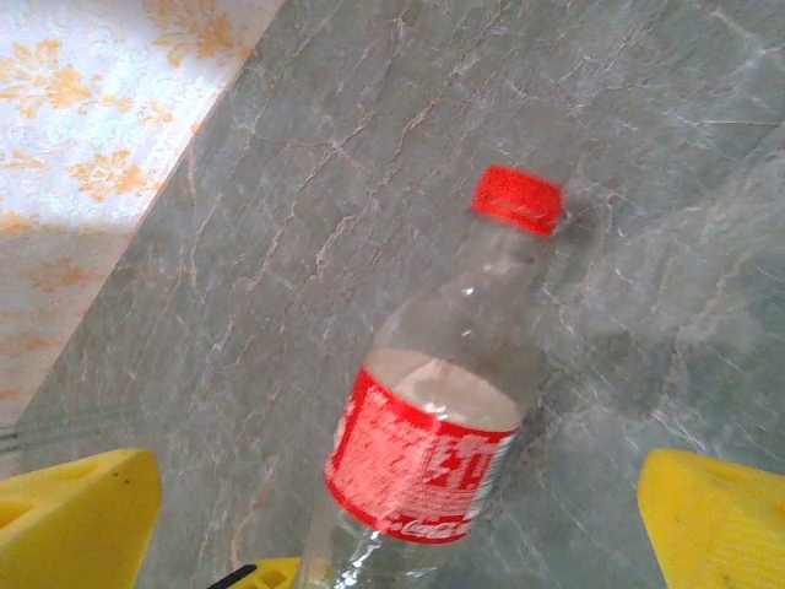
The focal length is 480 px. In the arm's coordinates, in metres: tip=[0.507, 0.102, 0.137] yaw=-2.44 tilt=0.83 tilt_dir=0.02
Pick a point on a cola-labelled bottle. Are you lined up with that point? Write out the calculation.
Cola-labelled bottle: pixel (429, 454)
Going straight down, the gripper lands at: (593, 390)
Offset right in the image ≈ -0.031 m
Offset up in the image ≈ -0.015 m
Image right, in the arm's axes = (cos(yaw), sin(yaw)) = (cos(-2.44), sin(-2.44)) = (-0.764, -0.645)
Image up, in the arm's axes = (-sin(yaw), cos(yaw)) = (0.645, -0.764)
Move = offset right × image right + offset up × image up = -0.031 × (-0.764, -0.645) + (-0.015) × (0.645, -0.764) = (0.014, 0.031) m
New position = tip + move = (0.507, 0.102) + (0.014, 0.031) = (0.521, 0.133) m
Distance to move = √(0.014² + 0.031²) = 0.034 m
Lined up (within 0.02 m)? 0.034 ≥ 0.02, so no
